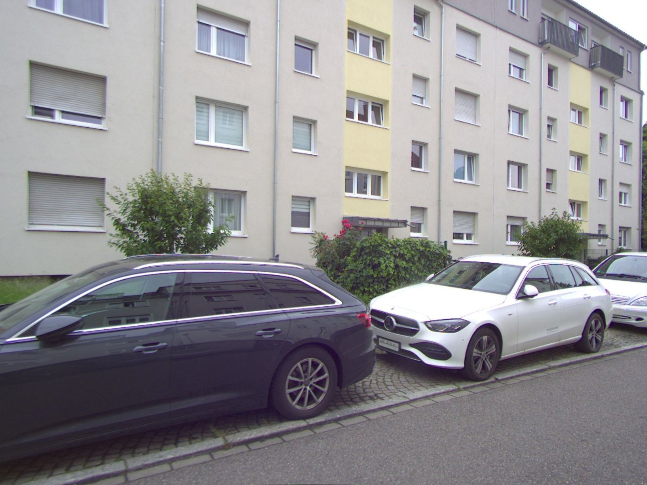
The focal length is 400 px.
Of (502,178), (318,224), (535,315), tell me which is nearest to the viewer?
(535,315)

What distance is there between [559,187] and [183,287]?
985 inches

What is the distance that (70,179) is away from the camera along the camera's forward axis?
34.9 feet

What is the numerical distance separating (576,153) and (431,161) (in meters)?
13.2

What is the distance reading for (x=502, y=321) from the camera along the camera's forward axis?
5254 millimetres

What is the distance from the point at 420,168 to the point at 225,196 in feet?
28.5

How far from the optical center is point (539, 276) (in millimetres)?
6058

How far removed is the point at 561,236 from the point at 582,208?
10030 millimetres

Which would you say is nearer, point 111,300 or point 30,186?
point 111,300

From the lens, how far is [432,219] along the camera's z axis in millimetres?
17804

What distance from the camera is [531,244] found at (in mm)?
17171

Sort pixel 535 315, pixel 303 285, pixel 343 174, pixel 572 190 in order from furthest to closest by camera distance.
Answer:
1. pixel 572 190
2. pixel 343 174
3. pixel 535 315
4. pixel 303 285

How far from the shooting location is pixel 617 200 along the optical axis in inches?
1087

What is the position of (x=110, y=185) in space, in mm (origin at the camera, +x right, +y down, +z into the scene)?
(-4907, -1260, 9007)

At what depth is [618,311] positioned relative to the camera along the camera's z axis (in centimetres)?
838

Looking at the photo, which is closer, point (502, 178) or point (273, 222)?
point (273, 222)

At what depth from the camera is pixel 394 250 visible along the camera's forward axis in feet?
32.3

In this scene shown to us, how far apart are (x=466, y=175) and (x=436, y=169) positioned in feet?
9.06

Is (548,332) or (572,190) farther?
(572,190)

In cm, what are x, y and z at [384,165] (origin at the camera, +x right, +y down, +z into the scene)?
(246, -301, 1635)

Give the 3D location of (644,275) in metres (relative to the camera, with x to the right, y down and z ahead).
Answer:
(6.71, 0.67, 8.57)

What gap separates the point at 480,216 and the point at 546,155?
668 centimetres

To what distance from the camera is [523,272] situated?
5.68 meters
